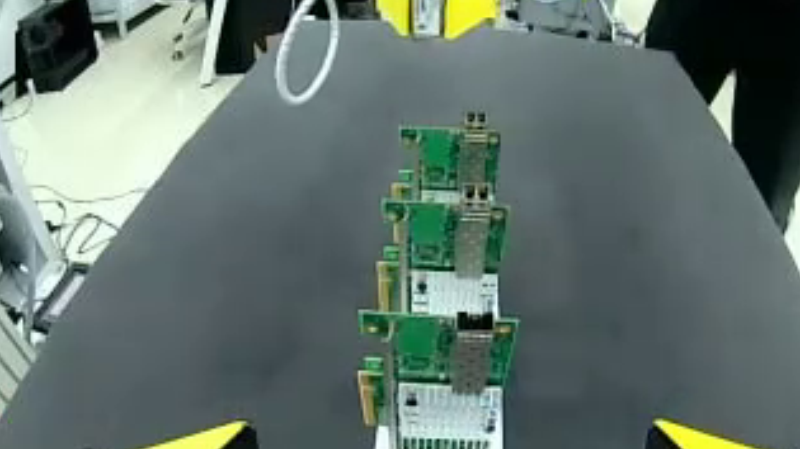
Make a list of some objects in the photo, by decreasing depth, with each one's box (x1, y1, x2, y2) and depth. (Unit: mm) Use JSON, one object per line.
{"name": "green circuit board", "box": [401, 112, 500, 193], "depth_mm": 333}
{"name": "green circuit board", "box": [383, 198, 508, 274], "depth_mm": 277}
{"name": "green circuit board", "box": [361, 312, 518, 396], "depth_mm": 221}

